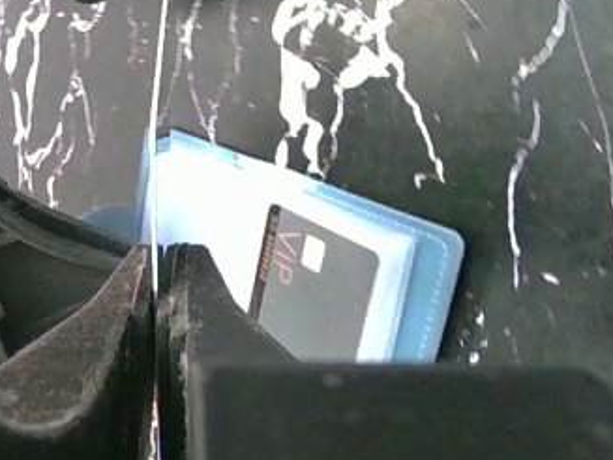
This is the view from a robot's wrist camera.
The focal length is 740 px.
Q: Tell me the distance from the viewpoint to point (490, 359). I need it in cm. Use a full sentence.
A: The z-distance from the camera to point (490, 359) is 23.4 cm.
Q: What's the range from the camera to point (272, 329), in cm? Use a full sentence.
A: The distance from the camera to point (272, 329) is 27.3 cm.
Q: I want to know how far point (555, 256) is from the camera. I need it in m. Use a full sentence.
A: From the lens, point (555, 256) is about 0.218 m away.
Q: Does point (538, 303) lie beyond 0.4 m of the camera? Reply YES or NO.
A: NO
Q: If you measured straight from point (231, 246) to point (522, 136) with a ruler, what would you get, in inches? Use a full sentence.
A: Point (522, 136) lies at a distance from point (231, 246) of about 4.5 in.
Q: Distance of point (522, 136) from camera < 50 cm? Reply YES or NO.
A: YES
